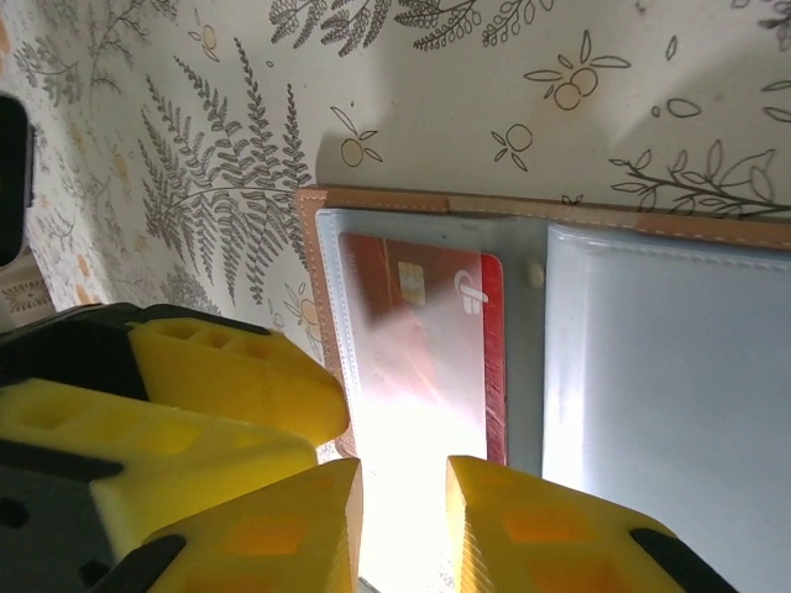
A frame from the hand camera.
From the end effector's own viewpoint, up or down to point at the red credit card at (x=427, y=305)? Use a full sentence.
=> To be aimed dead at the red credit card at (x=427, y=305), I should move in my camera view up.
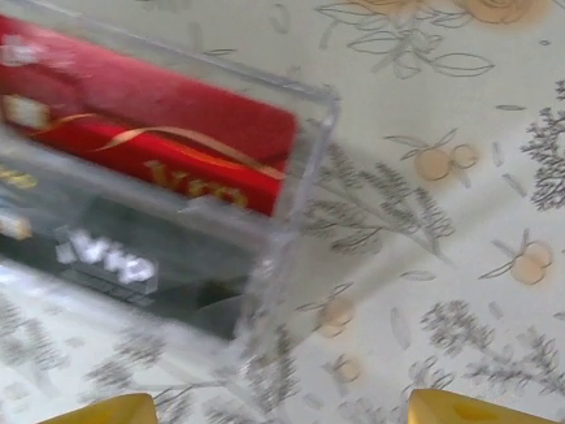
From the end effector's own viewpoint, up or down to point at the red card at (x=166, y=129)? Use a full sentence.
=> To be aimed dead at the red card at (x=166, y=129), I should move in my camera view up.
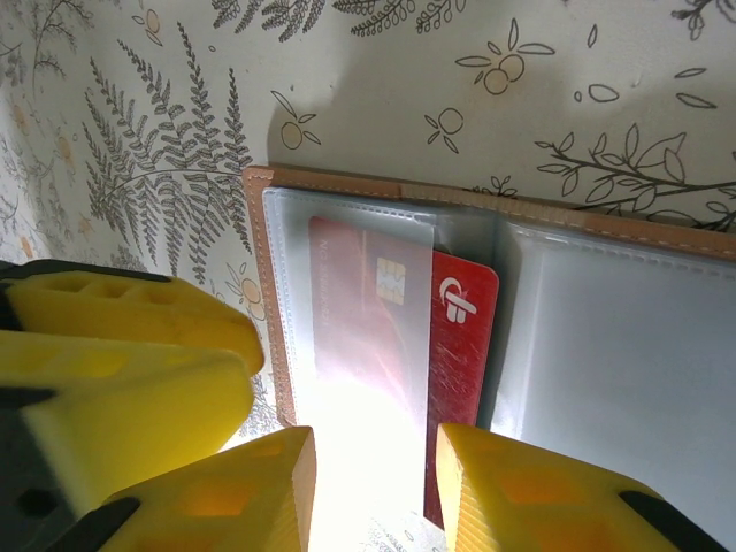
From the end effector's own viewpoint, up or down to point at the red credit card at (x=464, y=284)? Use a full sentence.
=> To be aimed dead at the red credit card at (x=464, y=284), I should move in my camera view up.
